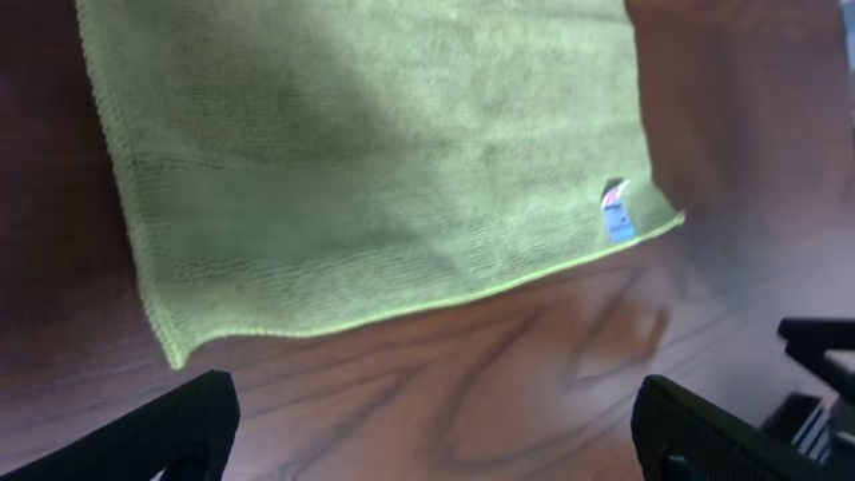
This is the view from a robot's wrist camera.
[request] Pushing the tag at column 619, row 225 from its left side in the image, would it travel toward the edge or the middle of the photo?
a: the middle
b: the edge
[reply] b
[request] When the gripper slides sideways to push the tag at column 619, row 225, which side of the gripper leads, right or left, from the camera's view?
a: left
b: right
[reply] b
